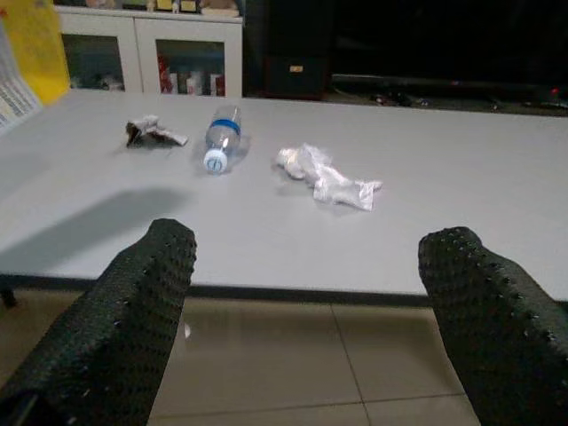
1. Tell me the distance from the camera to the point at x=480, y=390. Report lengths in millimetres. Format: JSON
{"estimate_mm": 73}
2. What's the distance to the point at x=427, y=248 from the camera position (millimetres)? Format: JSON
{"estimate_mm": 101}
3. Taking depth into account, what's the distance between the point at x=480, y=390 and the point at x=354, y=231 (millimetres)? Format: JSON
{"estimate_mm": 346}
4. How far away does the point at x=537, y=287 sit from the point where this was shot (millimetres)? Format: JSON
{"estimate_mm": 70}
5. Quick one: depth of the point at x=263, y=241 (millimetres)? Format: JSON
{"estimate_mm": 386}
